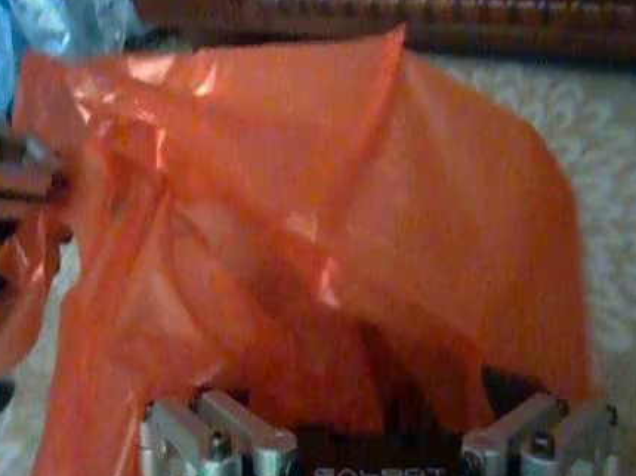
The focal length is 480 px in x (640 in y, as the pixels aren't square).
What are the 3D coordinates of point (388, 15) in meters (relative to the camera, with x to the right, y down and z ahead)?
(0.107, -0.251, 0.711)

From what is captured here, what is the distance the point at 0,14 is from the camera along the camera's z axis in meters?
0.89

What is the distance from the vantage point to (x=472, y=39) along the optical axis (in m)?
0.69

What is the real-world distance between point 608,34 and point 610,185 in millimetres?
149

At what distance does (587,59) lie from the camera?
726 millimetres

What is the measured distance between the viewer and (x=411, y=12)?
695 mm

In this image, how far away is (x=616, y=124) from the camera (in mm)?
657

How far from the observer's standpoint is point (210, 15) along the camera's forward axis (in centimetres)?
84.1

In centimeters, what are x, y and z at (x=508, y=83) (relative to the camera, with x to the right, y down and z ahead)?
(30.3, -18.5, 74.5)

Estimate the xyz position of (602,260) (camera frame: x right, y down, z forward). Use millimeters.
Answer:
(348, 21, 569)

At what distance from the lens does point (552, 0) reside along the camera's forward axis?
2.009ft

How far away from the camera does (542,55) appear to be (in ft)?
2.48

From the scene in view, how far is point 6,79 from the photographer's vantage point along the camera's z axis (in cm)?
89.9
